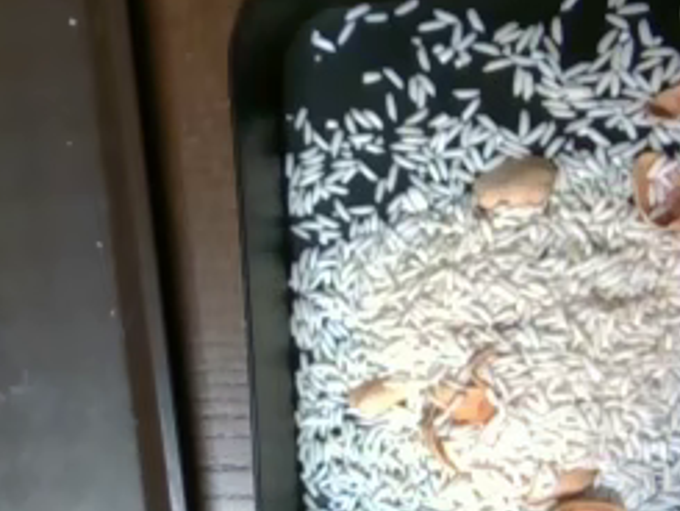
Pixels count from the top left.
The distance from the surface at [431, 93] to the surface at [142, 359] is 10.4 centimetres.
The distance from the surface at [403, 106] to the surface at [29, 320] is 11.7 centimetres.
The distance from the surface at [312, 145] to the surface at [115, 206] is 5.5 centimetres.
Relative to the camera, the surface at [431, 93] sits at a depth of 23.9 centimetres.
